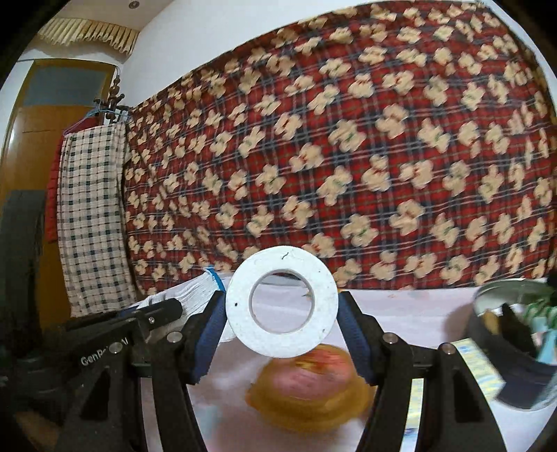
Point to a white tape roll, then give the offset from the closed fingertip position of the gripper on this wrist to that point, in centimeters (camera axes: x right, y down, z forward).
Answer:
(282, 264), offset (0.0, -2.2, -1.0)

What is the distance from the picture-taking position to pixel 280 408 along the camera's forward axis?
0.14 m

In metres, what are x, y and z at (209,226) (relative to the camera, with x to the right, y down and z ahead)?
(-0.217, -0.039, 0.625)

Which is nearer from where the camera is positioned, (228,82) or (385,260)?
(385,260)

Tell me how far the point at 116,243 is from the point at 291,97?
94.7 centimetres

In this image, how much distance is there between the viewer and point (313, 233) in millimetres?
487

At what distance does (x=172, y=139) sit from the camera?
2.110 feet

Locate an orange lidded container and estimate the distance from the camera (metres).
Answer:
(313, 393), 0.150 metres

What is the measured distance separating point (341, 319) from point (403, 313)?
0.33m

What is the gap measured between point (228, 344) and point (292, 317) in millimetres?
141

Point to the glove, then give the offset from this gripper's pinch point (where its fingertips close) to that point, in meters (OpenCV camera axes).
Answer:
(198, 289), offset (-0.077, 0.010, 0.056)

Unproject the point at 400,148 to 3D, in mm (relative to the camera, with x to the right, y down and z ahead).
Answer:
(249, -189, 365)

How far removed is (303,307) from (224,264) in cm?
33.8

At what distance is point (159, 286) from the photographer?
2.696 ft

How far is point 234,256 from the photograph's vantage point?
623mm

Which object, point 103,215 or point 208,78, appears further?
point 103,215

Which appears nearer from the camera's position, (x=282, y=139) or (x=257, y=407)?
(x=257, y=407)

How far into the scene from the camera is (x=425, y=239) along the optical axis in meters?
0.39

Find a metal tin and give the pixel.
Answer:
(505, 299)

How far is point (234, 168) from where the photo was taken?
0.54 meters

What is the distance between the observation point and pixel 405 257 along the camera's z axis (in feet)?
1.36
